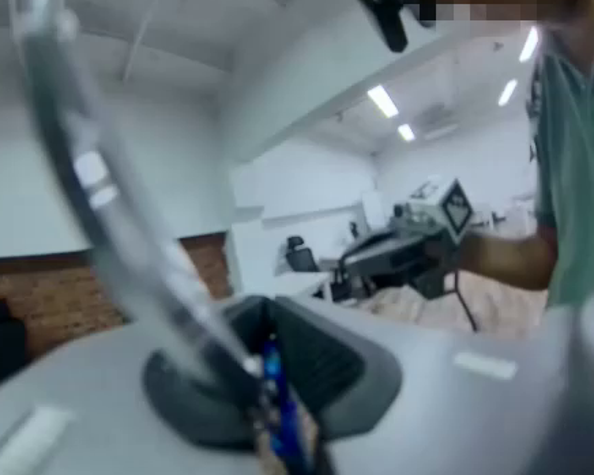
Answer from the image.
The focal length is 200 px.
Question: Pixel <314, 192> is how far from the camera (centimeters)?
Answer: Approximately 322.9 cm

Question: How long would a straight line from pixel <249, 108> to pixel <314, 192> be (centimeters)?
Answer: Approximately 182.2 cm

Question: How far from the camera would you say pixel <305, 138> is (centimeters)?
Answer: Approximately 328.9 cm

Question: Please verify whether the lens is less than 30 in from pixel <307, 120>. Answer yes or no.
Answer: No

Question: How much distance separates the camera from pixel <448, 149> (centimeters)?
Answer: Approximately 438.6 cm

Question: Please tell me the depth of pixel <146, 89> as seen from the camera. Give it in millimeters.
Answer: Approximately 1338 mm

